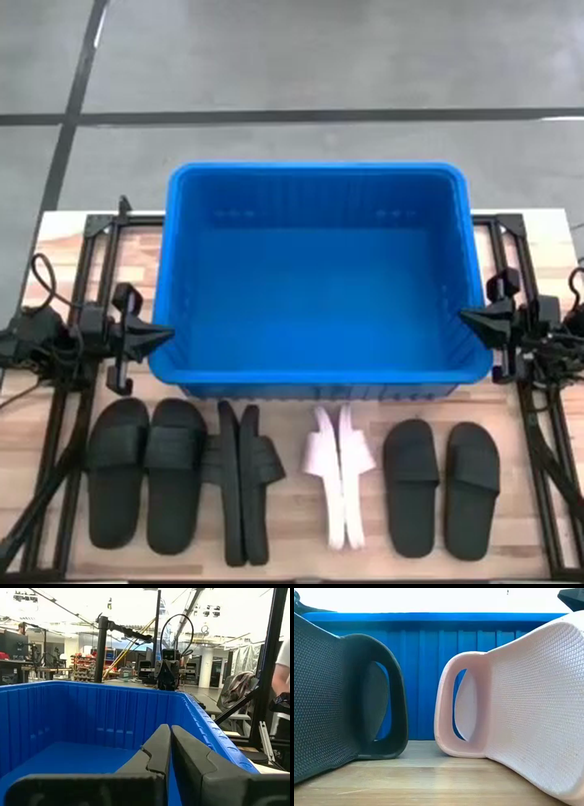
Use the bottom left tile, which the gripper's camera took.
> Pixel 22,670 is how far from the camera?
Approximately 4338mm.
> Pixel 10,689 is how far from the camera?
Approximately 454mm.
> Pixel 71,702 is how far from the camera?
Approximately 639mm.
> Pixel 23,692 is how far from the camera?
Approximately 489mm.
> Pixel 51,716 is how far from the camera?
Approximately 598mm.
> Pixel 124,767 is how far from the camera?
Approximately 61mm.
